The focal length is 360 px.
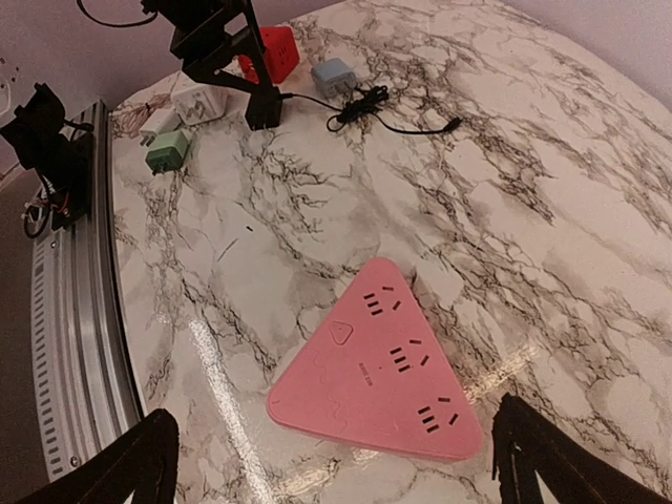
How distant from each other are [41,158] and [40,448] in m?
0.354

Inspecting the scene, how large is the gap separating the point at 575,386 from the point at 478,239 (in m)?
0.143

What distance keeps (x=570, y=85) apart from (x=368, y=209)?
330 mm

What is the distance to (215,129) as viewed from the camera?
42.3cm

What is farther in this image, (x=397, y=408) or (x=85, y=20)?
(x=85, y=20)

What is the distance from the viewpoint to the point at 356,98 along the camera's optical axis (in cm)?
40.3

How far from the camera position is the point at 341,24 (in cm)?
51.5

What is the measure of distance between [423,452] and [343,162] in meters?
0.268

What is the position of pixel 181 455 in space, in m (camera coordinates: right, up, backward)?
(-0.040, -0.056, -0.083)

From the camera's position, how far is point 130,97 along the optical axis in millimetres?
537

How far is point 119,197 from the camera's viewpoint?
39.8 centimetres

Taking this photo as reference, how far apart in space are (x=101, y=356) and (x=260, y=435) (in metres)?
0.180

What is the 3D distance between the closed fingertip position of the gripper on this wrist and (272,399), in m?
0.120

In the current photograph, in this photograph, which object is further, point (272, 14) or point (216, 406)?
point (272, 14)

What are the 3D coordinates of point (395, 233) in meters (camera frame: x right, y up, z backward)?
(0.057, 0.013, -0.301)

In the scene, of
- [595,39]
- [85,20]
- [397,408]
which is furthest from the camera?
[85,20]

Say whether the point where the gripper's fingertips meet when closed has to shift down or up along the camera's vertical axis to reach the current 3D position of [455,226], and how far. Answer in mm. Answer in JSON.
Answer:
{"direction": "up", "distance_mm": 72}

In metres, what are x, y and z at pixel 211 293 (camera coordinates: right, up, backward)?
(-0.101, -0.038, -0.305)

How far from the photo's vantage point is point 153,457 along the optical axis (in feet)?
0.240

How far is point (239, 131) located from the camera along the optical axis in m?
0.410

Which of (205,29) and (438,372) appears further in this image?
(205,29)

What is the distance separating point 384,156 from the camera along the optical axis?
346mm

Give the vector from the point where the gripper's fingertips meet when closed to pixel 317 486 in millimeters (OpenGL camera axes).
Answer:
(-8, -110, -119)

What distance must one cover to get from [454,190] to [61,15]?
677mm

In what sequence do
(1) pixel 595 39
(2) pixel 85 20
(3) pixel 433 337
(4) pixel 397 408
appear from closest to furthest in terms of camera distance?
1. (4) pixel 397 408
2. (3) pixel 433 337
3. (1) pixel 595 39
4. (2) pixel 85 20

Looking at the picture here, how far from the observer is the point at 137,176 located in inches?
16.17

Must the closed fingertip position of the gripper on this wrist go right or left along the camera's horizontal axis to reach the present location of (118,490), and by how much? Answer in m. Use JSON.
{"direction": "left", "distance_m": 0.045}
